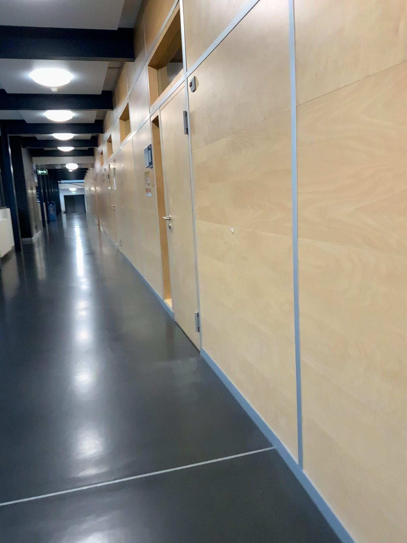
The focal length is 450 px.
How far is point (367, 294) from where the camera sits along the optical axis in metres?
1.37

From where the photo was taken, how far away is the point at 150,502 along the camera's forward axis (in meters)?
1.88

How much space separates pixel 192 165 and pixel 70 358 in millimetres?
1774

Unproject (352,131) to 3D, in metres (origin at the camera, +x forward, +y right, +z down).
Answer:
(1.36, 0.45, -0.41)

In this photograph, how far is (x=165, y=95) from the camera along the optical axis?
3.81m

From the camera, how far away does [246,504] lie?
1851 mm

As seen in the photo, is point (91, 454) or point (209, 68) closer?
point (91, 454)

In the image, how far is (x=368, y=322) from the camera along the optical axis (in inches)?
53.9

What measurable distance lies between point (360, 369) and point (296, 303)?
466mm

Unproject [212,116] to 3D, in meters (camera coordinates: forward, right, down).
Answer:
(2.69, 0.06, -0.89)

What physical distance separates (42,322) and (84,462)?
2.61m

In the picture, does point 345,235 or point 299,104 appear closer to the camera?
point 345,235

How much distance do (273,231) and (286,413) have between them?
84 centimetres

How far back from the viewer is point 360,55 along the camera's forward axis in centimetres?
129

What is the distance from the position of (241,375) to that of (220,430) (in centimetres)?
34

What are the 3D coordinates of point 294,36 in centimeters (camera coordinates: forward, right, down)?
(165, 34, -84)

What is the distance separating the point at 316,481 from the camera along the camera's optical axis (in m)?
1.83

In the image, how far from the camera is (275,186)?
1935mm

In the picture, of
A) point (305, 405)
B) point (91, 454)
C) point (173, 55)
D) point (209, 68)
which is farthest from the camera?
point (173, 55)

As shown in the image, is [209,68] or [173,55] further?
[173,55]

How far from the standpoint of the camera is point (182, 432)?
241cm

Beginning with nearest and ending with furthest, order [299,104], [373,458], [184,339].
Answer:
[373,458] → [299,104] → [184,339]

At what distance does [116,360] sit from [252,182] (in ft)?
6.35
